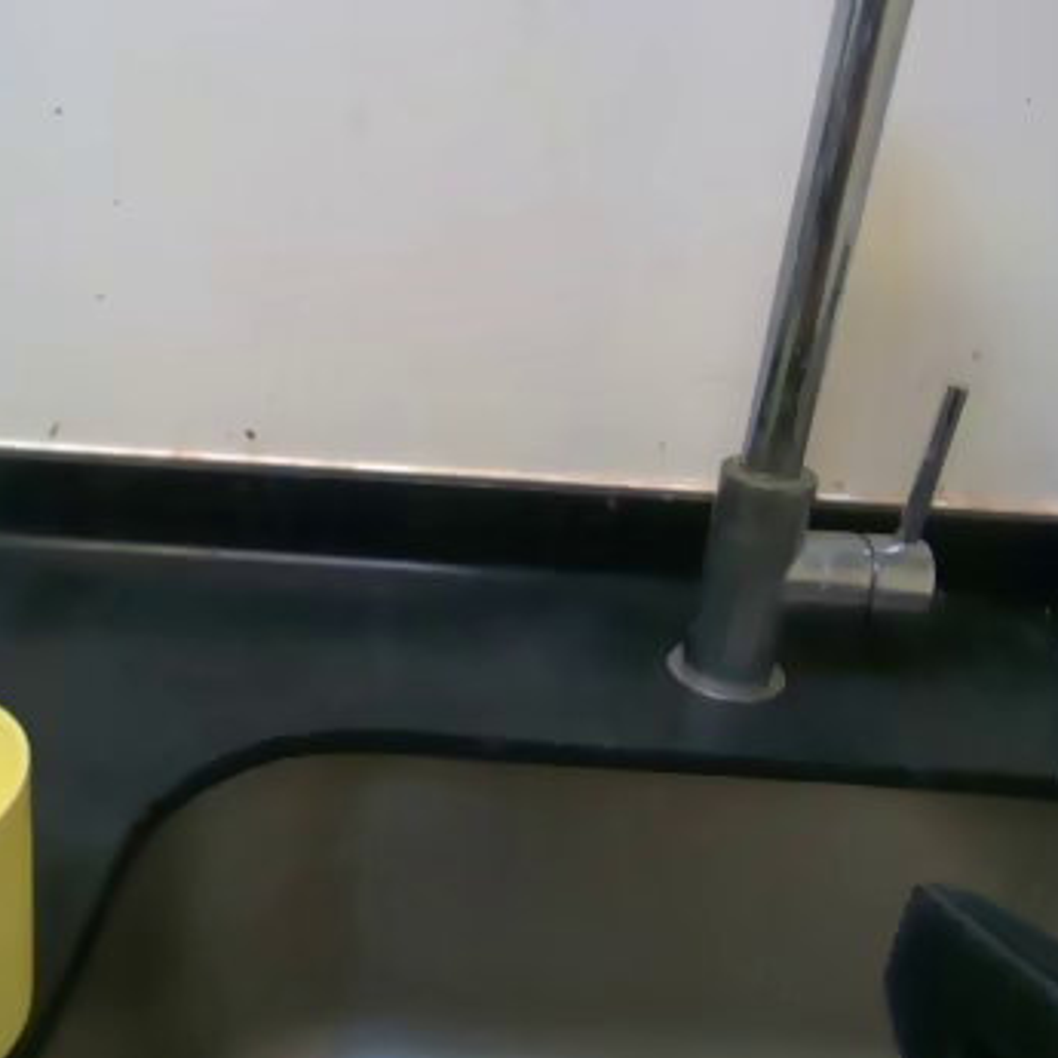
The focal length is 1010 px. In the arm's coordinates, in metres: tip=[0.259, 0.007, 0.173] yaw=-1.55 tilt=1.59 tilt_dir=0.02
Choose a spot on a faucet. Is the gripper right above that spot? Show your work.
Faucet: pixel (808, 341)
Where the gripper would land: below the image
Error right in the image: about 0.140 m
Error up in the image: about 0.289 m
Image right, in the arm's axes = (cos(yaw), sin(yaw)) = (cos(-1.55), sin(-1.55)) = (0.021, -1.000)
Image up, in the arm's axes = (-sin(yaw), cos(yaw)) = (1.000, 0.021)
Move = error right * image right + error up * image up = 0.140 * (0.021, -1.000) + 0.289 * (1.000, 0.021) = (0.292, -0.134) m
New position = tip + move = (0.259, 0.007) + (0.292, -0.134) = (0.551, -0.127) m
Length of the move = sqrt(0.292^2 + (-0.134)^2) = 0.321 m
Lined up (within 0.02 m)? 0.321 >= 0.02, so no
